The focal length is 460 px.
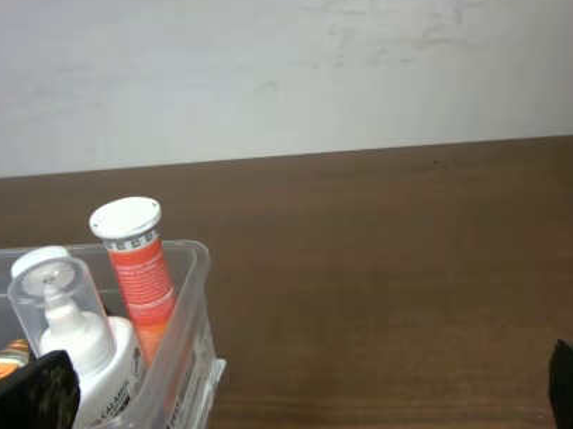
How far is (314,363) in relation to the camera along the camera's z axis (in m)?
0.315

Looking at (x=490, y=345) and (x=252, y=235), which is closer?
(x=490, y=345)

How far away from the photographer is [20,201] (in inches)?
23.51

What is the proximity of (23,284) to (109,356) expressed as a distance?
0.154 feet

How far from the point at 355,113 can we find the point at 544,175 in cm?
23.5

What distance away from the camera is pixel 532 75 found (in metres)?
0.549

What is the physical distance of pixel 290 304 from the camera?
1.210 ft

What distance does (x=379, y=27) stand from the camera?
538 millimetres

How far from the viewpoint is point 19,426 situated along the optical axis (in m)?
0.078

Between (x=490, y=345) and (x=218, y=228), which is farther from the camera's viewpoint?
(x=218, y=228)

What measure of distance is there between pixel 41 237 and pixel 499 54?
22.57 inches

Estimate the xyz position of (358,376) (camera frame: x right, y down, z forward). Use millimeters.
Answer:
(47, 107, 301)

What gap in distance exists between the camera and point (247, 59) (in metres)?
0.571

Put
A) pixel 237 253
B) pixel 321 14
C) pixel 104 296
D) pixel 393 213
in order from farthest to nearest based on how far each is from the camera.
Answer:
pixel 321 14 > pixel 393 213 > pixel 237 253 > pixel 104 296

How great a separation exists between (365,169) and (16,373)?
0.511 metres

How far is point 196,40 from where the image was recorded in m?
0.563

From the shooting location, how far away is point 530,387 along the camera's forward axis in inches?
10.97

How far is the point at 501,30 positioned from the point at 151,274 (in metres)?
0.499

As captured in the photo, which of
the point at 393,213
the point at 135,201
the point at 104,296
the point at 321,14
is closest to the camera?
the point at 135,201

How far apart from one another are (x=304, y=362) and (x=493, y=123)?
1.408 ft

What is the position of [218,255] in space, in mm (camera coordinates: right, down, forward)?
(-65, 39, 442)

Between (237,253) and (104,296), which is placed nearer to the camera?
(104,296)

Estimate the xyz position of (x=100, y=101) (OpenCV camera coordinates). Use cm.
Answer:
(-24.9, -15.1, 61.2)
